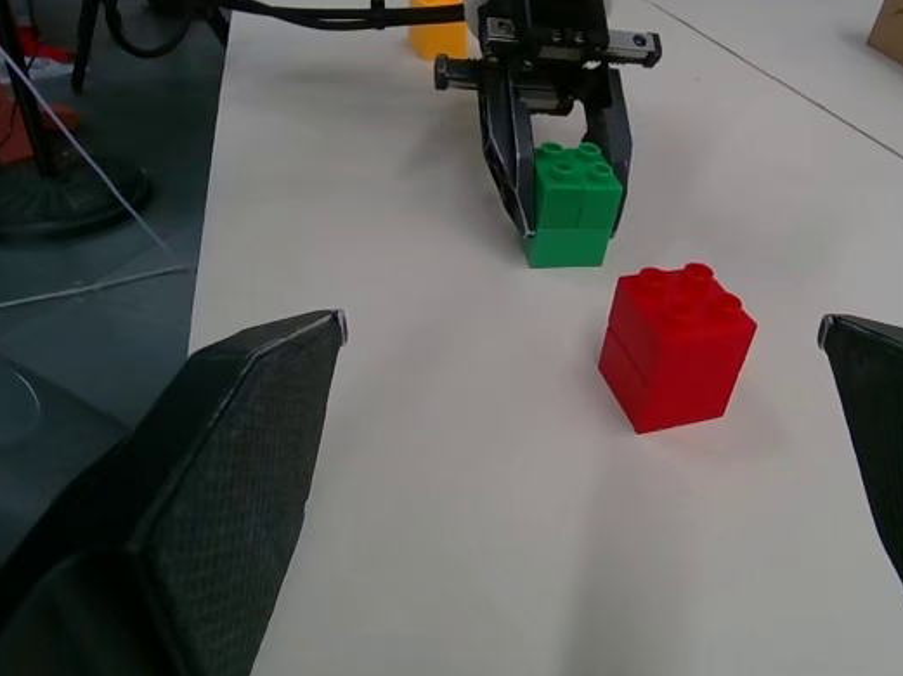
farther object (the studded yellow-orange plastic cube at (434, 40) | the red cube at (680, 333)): The studded yellow-orange plastic cube.
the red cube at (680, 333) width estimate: 4cm.
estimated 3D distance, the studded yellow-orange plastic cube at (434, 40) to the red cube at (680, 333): 32cm.
